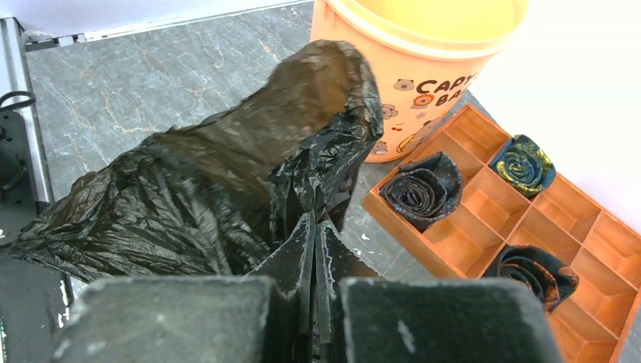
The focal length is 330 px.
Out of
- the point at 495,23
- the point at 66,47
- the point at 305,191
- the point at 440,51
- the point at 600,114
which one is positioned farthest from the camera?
the point at 66,47

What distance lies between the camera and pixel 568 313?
42.4 centimetres

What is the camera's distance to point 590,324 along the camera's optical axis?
0.410 metres

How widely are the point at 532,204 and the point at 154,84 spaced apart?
1.987 ft

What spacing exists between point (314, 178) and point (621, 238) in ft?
1.887

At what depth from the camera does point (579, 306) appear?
0.406 m

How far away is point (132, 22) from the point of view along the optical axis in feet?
1.920

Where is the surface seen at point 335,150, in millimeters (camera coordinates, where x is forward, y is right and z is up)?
(145, 7, 14)

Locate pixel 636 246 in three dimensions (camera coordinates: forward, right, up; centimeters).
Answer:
(47.7, 46.6, -9.3)

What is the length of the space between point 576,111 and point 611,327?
31.4cm

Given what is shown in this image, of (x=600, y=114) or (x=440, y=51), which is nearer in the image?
(x=440, y=51)

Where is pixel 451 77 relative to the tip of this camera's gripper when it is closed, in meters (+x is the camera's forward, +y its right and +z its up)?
(0.188, 0.139, 0.126)

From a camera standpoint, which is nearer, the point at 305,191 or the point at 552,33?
the point at 305,191

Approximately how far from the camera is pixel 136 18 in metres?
0.592

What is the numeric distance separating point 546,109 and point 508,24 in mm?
262

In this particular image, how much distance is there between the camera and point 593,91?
48.2 cm

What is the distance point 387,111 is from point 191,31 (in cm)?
42.3

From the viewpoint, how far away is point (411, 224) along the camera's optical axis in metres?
0.422

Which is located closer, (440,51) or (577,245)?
(440,51)

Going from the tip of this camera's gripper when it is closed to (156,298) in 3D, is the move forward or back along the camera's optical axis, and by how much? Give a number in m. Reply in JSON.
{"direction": "back", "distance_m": 0.117}

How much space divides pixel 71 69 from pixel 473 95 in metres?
0.702

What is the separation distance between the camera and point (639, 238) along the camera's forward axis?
472 millimetres

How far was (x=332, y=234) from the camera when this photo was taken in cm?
11.3

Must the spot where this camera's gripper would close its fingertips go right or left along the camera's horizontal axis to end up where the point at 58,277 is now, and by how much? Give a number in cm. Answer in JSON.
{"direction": "left", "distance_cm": 29.8}

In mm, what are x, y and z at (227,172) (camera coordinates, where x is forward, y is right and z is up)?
(200, -56, 6)

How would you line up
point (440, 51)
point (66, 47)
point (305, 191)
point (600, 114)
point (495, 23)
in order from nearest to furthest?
point (305, 191) < point (440, 51) < point (495, 23) < point (600, 114) < point (66, 47)

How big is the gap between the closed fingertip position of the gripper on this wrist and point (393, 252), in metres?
0.330
